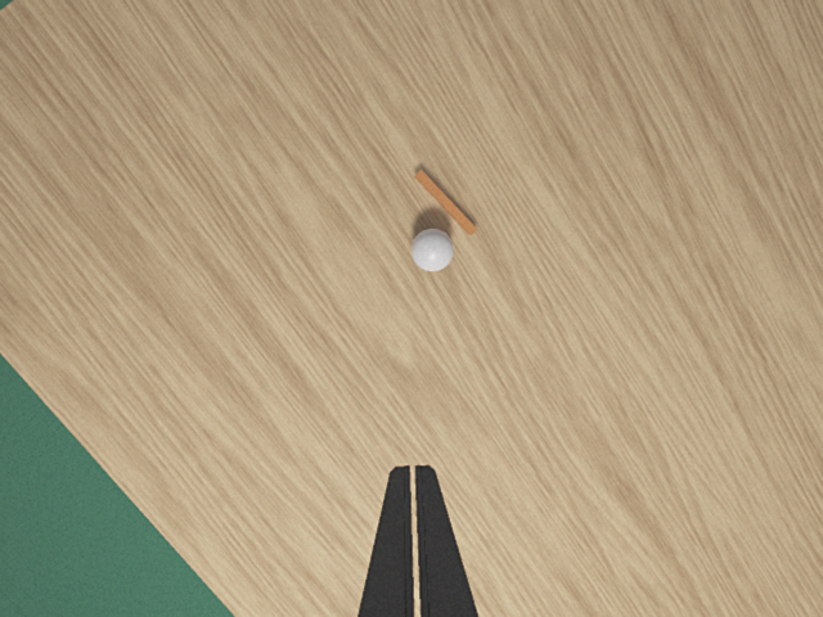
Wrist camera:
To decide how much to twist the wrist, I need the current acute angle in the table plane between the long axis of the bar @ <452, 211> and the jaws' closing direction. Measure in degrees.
47
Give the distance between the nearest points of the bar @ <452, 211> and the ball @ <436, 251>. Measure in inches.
0.7
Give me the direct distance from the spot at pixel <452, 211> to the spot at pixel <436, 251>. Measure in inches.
2.0
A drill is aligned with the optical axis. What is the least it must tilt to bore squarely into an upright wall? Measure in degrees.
80
